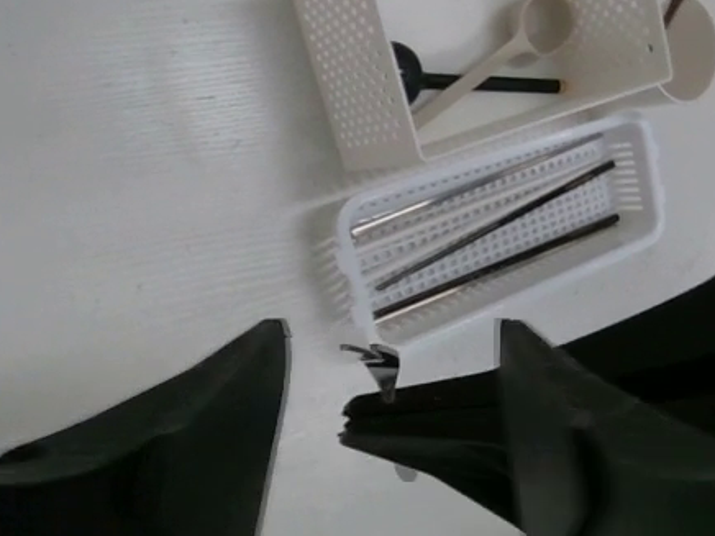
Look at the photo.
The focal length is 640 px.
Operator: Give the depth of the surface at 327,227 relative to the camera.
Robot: 0.418 m.
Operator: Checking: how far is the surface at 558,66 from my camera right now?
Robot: 0.471 m.
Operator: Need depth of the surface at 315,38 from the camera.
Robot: 0.383 m.
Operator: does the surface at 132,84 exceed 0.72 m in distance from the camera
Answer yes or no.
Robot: No.
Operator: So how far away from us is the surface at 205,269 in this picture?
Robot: 0.389 m.
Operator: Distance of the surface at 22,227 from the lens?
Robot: 0.349 m.
